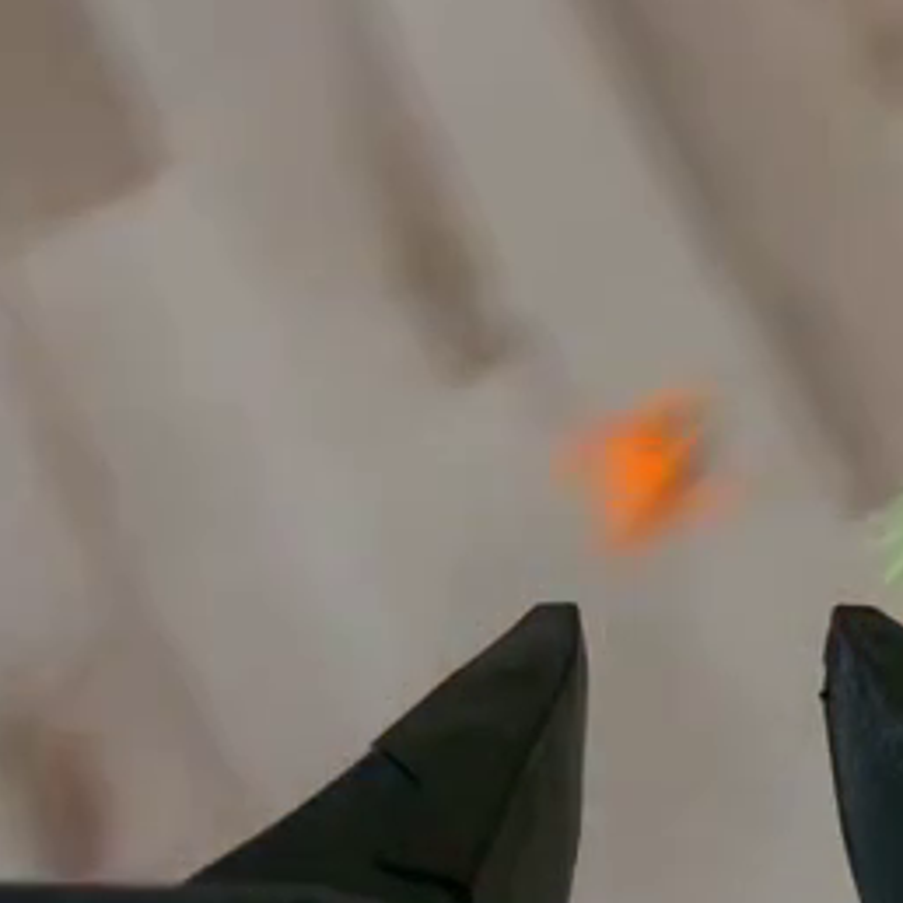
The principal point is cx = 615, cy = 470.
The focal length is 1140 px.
**Question:** xyz of the small orange decoration relative to the camera, in cm, axes x forward, y right, z down.
**Answer:** (21.7, 0.6, -0.1)

